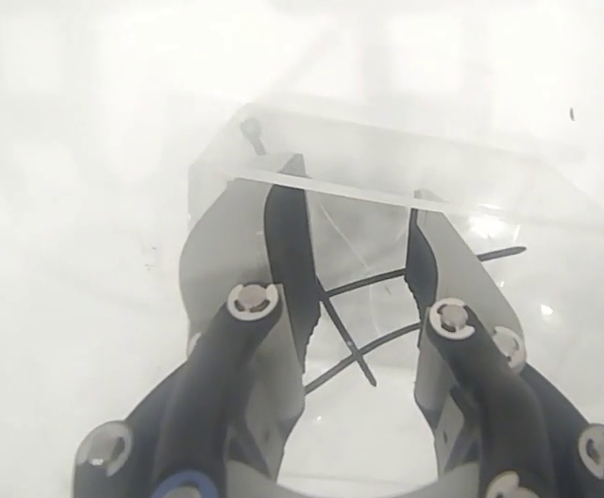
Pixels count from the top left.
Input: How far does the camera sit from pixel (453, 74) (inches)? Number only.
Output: 4.6
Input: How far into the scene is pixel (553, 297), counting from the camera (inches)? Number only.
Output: 5.9
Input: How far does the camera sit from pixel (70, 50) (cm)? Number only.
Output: 12.1
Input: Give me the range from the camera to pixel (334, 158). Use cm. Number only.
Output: 13.1
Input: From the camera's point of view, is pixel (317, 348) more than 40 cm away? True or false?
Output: false
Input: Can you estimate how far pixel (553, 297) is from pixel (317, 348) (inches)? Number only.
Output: 3.4
